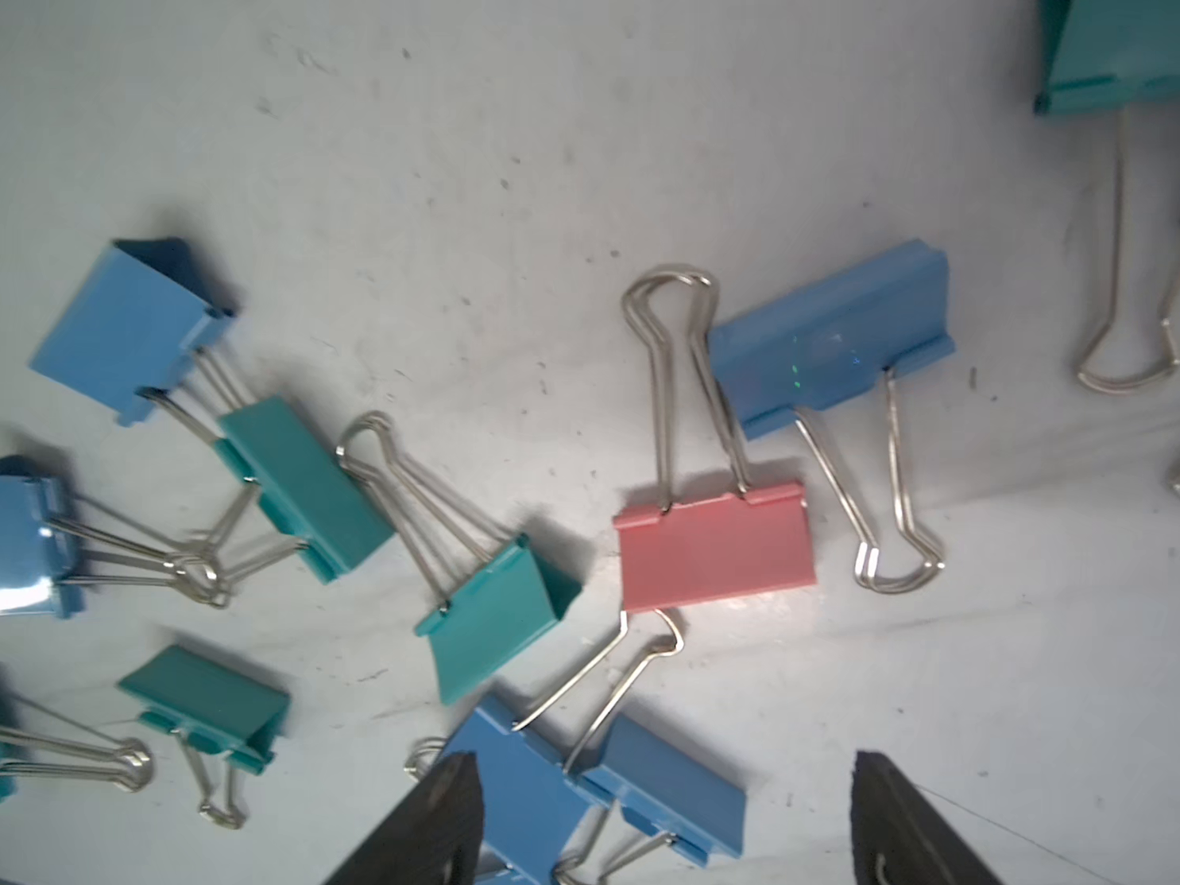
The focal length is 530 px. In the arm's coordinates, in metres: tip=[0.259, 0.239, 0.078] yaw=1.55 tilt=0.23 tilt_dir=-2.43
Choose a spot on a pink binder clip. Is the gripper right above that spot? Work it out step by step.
Pink binder clip: pixel (719, 548)
Spot straight below the gripper: (703, 598)
Error right in the picture ≈ 0.005 m
Error up in the picture ≈ 0.020 m
Picture right, in the arm's axes = (cos(yaw), sin(yaw)) = (cos(1.55), sin(1.55)) = (0.021, 1.000)
Picture up, in the arm's axes = (-sin(yaw), cos(yaw)) = (-1.000, 0.021)
Move = error right * picture right + error up * picture up = 0.005 * (0.021, 1.000) + 0.020 * (-1.000, 0.021) = (-0.020, 0.005) m
Target = tip + move = (0.259, 0.239) + (-0.020, 0.005) = (0.239, 0.244) m
Distance to move = sqrt((-0.020)^2 + 0.005^2) = 0.021 m
Lined up (within 0.02 m)? 0.021 >= 0.02, so no
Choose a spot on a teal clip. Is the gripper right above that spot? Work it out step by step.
Teal clip: pixel (491, 618)
Spot straight below the gripper: (703, 598)
Error right in the picture ≈ -0.060 m
Error up in the picture ≈ -0.005 m
Picture right, in the arm's axes = (cos(yaw), sin(yaw)) = (cos(1.55), sin(1.55)) = (0.021, 1.000)
Picture up, in the arm's axes = (-sin(yaw), cos(yaw)) = (-1.000, 0.021)
Move = error right * picture right + error up * picture up = -0.060 * (0.021, 1.000) + (-0.005) * (-1.000, 0.021) = (0.004, -0.060) m
Target = tip + move = (0.259, 0.239) + (0.004, -0.060) = (0.263, 0.179) m
Distance to move = sqrt(0.004^2 + (-0.060)^2) = 0.060 m
Lined up (within 0.02 m)? 0.060 >= 0.02, so no
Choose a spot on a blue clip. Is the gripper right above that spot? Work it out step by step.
Blue clip: pixel (141, 316)
Spot straight below the gripper: (703, 598)
Error right in the picture ≈ -0.152 m
Error up in the picture ≈ 0.073 m
Picture right, in the arm's axes = (cos(yaw), sin(yaw)) = (cos(1.55), sin(1.55)) = (0.021, 1.000)
Picture up, in the arm's axes = (-sin(yaw), cos(yaw)) = (-1.000, 0.021)
Move = error right * picture right + error up * picture up = -0.152 * (0.021, 1.000) + 0.073 * (-1.000, 0.021) = (-0.076, -0.150) m
Target = tip + move = (0.259, 0.239) + (-0.076, -0.150) = (0.183, 0.089) m
Distance to move = sqrt((-0.076)^2 + (-0.150)^2) = 0.168 m
Lined up (within 0.02 m)? 0.168 >= 0.02, so no
